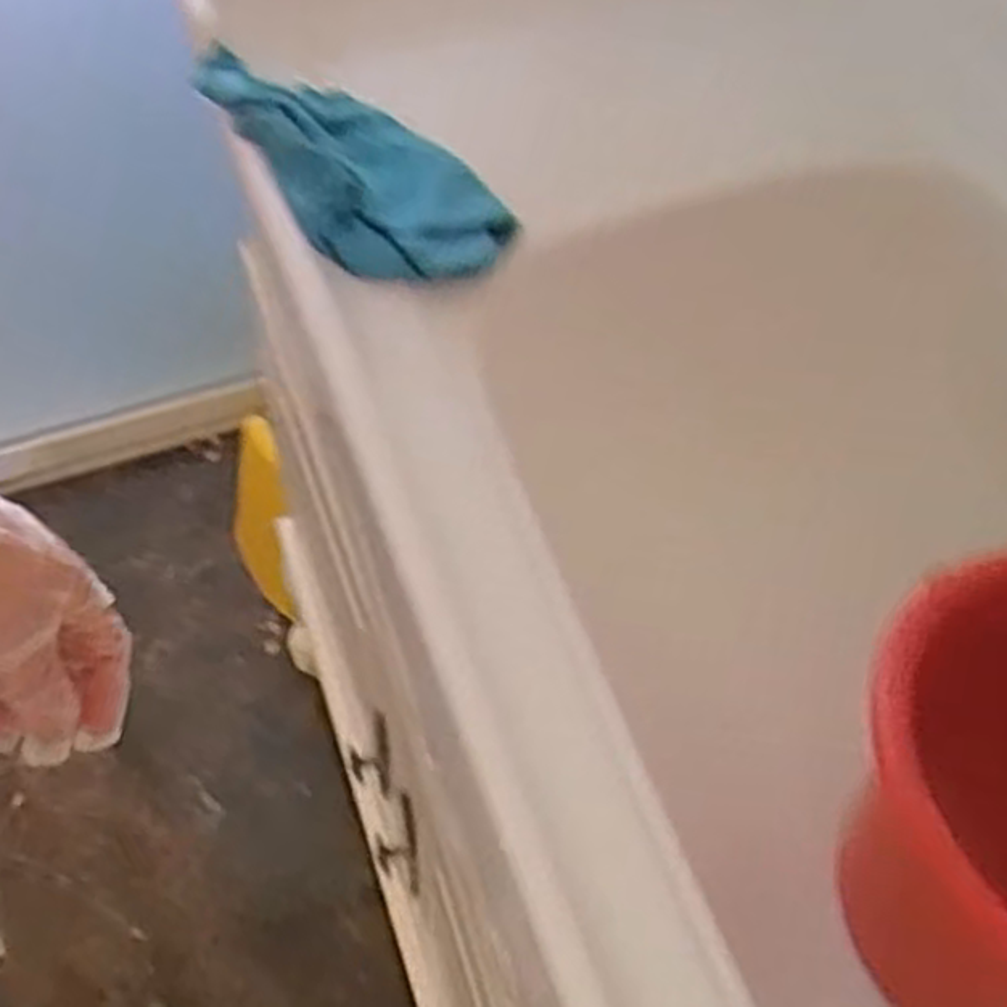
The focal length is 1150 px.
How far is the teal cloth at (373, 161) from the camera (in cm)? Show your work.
Edges: (193, 72), (500, 258)
Real size ≈ 16.5 cm
Apparent size = √((500 - 193)² + (258 - 72)²) = 359 px
Distance from the camera = focal length · real size / apparent size = 1150 · 16.5 / 359 = 52.9 cm
